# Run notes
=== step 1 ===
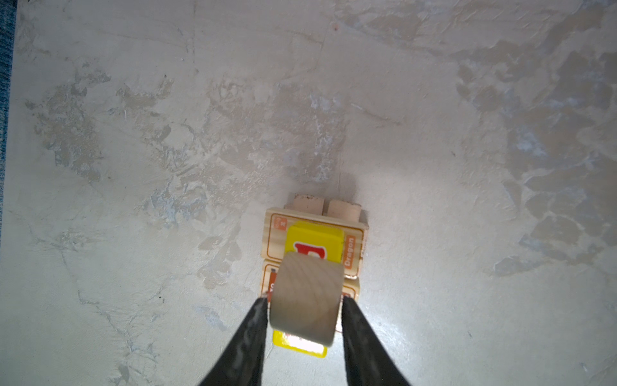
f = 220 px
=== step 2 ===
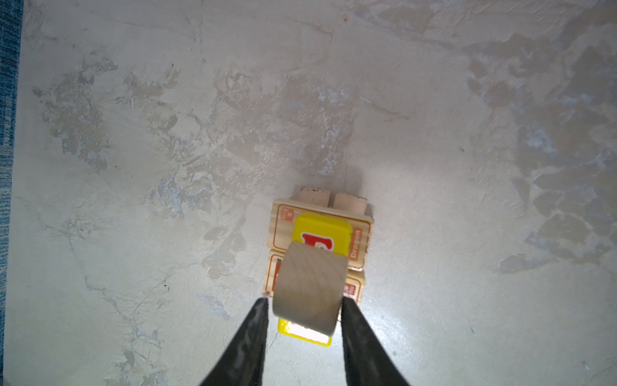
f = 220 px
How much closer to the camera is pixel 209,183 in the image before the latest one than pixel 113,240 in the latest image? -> 3.4 cm
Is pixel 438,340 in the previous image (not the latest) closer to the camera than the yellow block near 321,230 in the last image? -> no
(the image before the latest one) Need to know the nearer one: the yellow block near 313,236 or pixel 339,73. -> the yellow block near 313,236
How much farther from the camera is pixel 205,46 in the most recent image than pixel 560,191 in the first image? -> 5.5 cm
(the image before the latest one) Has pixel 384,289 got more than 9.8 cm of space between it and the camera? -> yes
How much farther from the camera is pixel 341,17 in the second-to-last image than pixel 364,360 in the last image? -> 12.7 cm
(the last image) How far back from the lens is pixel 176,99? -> 22.9 cm
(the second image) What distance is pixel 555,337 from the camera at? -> 16.8 cm
